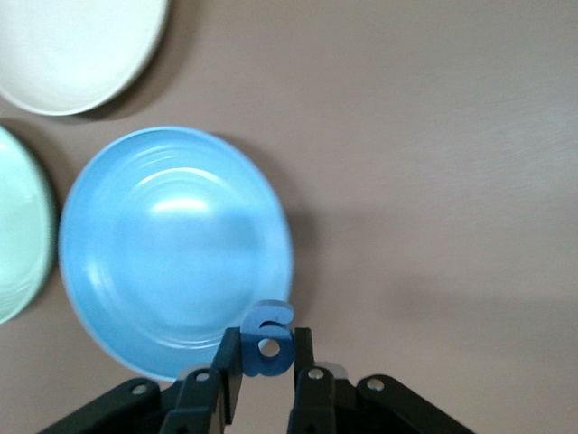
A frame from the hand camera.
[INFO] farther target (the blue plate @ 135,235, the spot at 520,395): blue plate @ 135,235
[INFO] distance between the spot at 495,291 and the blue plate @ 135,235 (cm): 27.8
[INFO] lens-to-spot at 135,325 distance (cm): 29.8
